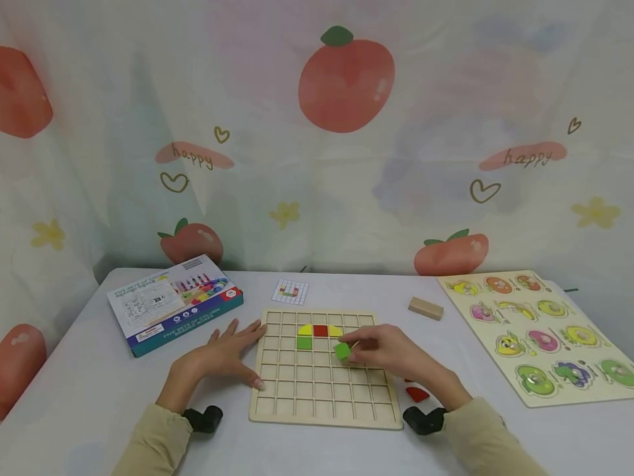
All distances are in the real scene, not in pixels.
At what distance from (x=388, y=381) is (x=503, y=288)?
36.7 centimetres

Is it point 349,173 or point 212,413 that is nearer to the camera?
point 212,413

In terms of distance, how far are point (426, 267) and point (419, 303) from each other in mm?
127

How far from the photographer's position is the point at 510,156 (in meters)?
0.599

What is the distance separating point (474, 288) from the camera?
72.1cm

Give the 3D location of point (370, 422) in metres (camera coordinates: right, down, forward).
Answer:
(0.076, 0.298, 0.475)

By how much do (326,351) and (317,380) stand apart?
0.059 meters

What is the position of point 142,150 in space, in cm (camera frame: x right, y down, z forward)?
(-32.6, -18.1, 56.1)

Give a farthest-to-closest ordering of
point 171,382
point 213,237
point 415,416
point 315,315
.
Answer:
1. point 213,237
2. point 315,315
3. point 415,416
4. point 171,382

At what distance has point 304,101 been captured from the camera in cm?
50.6

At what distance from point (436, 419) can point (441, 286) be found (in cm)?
33.8

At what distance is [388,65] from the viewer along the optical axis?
50.3 centimetres

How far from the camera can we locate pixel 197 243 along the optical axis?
700 mm

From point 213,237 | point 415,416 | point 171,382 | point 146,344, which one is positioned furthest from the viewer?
point 213,237

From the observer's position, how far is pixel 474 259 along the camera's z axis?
2.509ft

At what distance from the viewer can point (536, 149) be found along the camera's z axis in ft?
1.962

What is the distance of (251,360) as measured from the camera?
1.767 feet

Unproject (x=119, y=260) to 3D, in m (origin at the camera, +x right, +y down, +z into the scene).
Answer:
(-0.460, 0.059, 0.693)

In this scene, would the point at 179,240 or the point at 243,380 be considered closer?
the point at 243,380

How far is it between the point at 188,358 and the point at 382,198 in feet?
1.538

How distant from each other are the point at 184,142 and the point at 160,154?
63mm

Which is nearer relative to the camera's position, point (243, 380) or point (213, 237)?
point (243, 380)

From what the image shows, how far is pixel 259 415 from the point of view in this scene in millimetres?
468
